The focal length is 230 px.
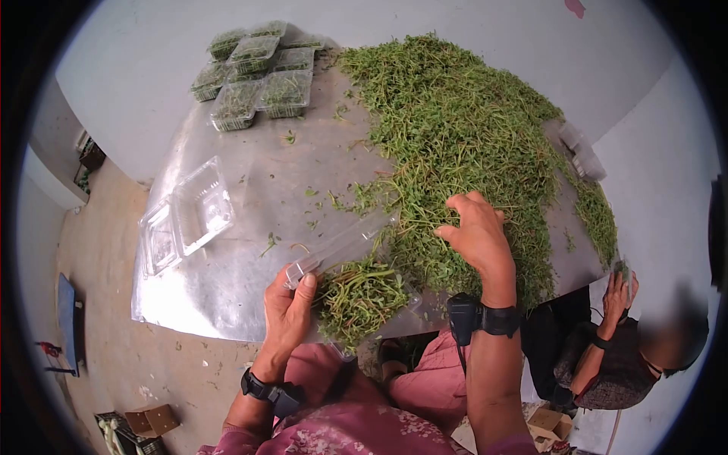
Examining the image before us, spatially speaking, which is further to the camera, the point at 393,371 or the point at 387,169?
the point at 393,371

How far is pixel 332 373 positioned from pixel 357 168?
15.60 inches

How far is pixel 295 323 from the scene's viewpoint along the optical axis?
9.79 inches

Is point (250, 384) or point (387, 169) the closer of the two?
point (250, 384)

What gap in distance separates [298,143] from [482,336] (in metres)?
0.45

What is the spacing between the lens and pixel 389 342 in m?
0.67

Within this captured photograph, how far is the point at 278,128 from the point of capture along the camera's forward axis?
41.8 centimetres

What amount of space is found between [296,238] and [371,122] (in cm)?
29.6

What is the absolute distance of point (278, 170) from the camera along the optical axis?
38.4 centimetres

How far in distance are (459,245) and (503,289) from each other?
7.7 centimetres

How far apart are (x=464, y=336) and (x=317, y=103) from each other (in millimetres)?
529

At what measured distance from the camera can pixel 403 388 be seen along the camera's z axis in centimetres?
35.8

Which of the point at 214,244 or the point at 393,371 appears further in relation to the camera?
the point at 393,371

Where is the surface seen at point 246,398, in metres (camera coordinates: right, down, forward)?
(-0.184, 0.238, 0.240)

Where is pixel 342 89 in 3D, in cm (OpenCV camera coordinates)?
(-7.5, -35.4, 48.9)

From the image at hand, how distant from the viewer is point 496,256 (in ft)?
0.79

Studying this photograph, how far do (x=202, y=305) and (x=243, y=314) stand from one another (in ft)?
0.26

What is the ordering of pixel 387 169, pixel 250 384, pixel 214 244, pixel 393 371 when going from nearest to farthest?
1. pixel 250 384
2. pixel 214 244
3. pixel 387 169
4. pixel 393 371

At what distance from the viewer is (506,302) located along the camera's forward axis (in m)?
0.23

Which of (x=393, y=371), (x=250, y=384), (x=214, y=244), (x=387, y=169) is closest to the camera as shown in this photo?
(x=250, y=384)

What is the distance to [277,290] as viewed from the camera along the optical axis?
0.837 ft

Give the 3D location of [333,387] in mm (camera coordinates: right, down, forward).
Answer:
(-73, 284, 362)

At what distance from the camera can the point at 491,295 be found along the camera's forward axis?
0.799 feet
